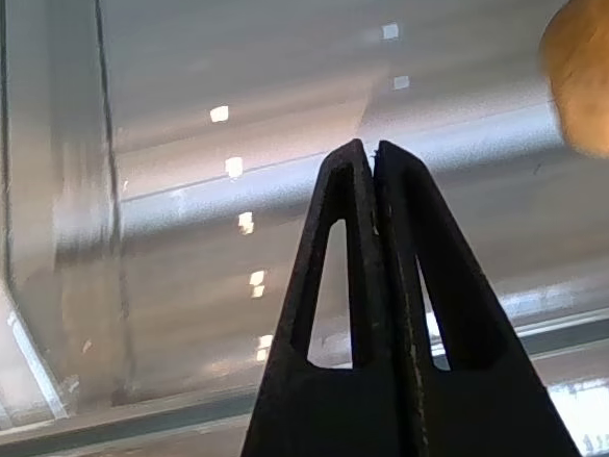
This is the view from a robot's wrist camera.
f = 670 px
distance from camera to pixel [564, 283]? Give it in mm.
approximately 292 millimeters
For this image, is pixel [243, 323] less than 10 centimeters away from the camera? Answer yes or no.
no
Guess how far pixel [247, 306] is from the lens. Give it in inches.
approximately 11.8 inches
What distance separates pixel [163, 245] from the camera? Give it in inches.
approximately 12.0 inches
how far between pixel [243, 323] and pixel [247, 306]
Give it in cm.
approximately 0.7 centimeters
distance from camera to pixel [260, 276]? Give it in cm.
approximately 30.2 centimeters
